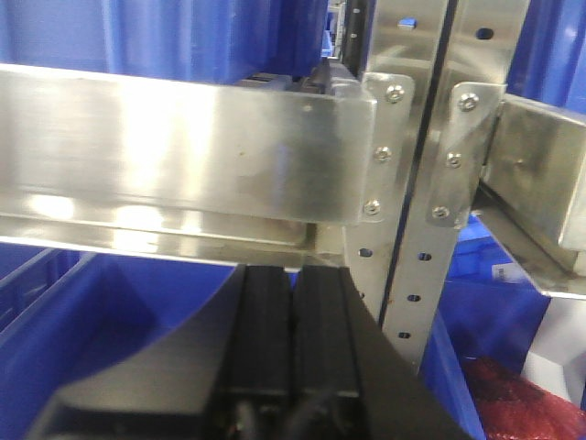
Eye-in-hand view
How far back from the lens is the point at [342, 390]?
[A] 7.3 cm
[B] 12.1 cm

A

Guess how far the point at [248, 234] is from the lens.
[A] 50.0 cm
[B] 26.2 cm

B

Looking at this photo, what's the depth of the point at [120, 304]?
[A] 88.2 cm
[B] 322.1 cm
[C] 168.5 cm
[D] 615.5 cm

A

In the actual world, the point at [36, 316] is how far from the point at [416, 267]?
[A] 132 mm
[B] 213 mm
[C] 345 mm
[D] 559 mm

D

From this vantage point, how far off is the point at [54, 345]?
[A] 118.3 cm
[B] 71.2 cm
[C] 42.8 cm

B

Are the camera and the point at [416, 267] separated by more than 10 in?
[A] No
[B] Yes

B

